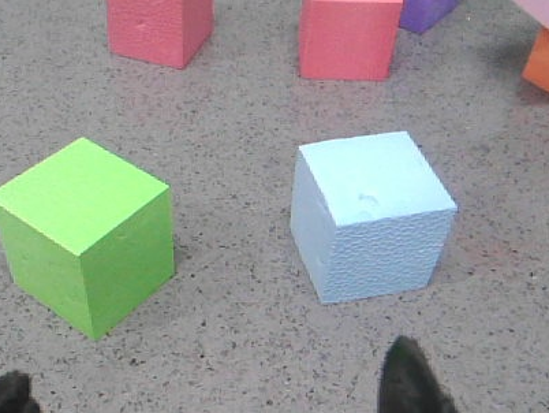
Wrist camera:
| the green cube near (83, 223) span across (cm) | 8.8 |
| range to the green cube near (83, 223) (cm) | 29.7 |
